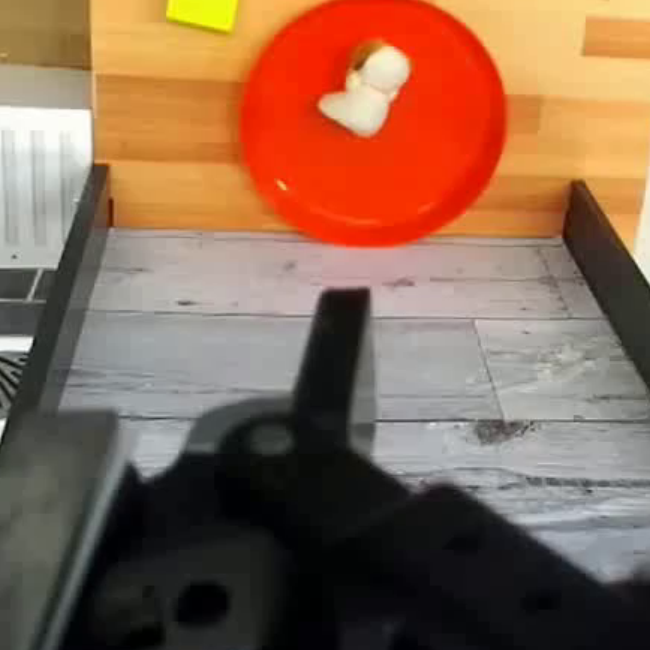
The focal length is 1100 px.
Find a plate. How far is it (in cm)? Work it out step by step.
Position in the image: (439, 166)
Opposite edges: (240, 119), (505, 119)
Apparent size = 505 − 240 = 265 px
Actual size ≈ 18.1 cm
Depth = focal length × actual size ÷ apparent size = 1100 × 18.1 ÷ 265 = 75.1 cm
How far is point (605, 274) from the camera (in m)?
0.746
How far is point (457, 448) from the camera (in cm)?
59.8
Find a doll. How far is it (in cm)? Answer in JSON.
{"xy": [369, 89], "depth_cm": 72.4}
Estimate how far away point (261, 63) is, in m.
0.733
